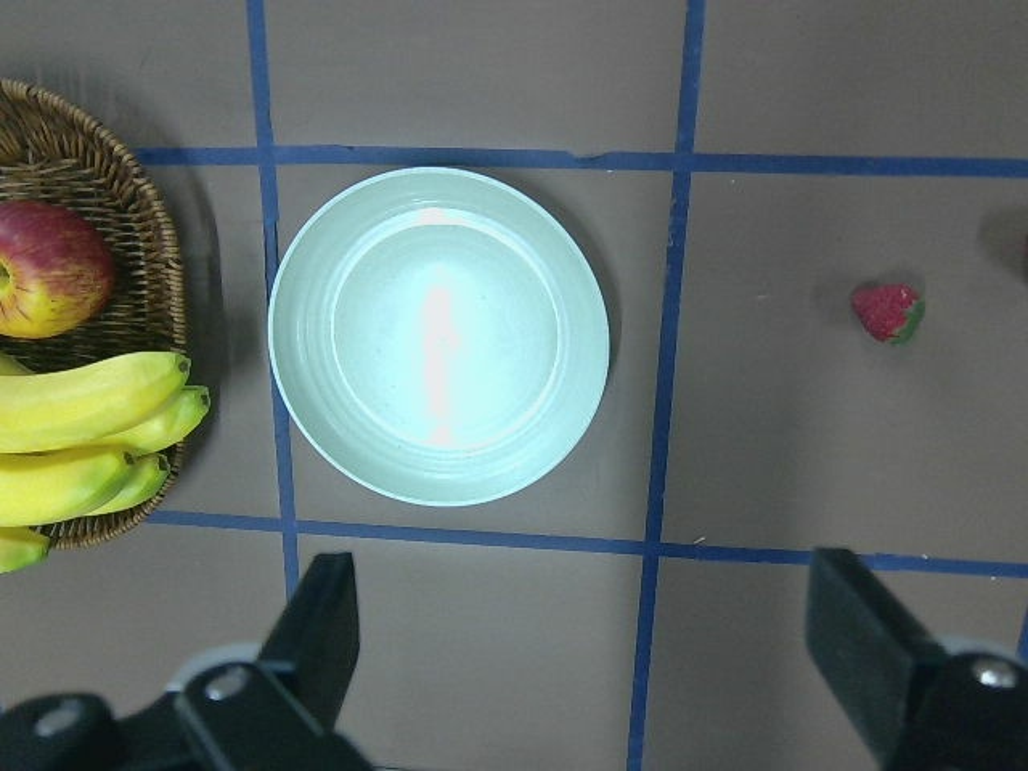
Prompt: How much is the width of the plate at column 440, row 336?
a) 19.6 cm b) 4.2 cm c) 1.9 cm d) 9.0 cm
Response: a

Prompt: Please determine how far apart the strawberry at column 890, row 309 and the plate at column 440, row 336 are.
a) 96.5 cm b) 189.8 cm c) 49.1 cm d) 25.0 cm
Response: d

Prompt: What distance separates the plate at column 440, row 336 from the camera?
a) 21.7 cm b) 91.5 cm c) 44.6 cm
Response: c

